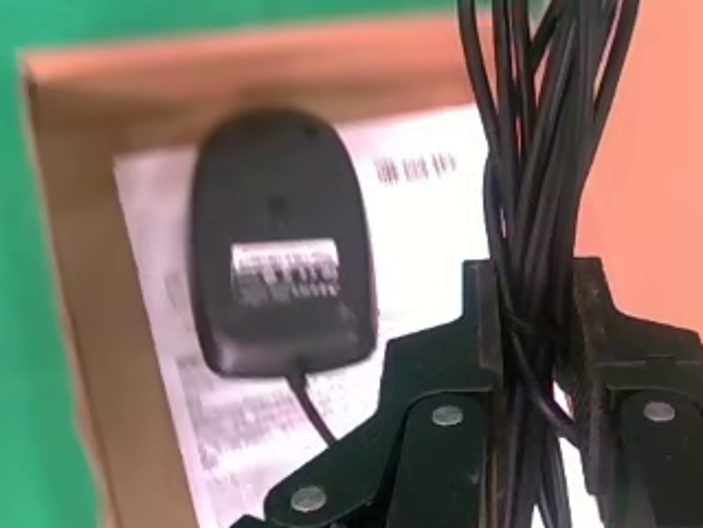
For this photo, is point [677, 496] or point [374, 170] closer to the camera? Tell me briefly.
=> Point [677, 496] is in front.
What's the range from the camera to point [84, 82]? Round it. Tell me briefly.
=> The depth is 0.34 metres.
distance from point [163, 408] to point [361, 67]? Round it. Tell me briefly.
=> They're about 0.14 metres apart.
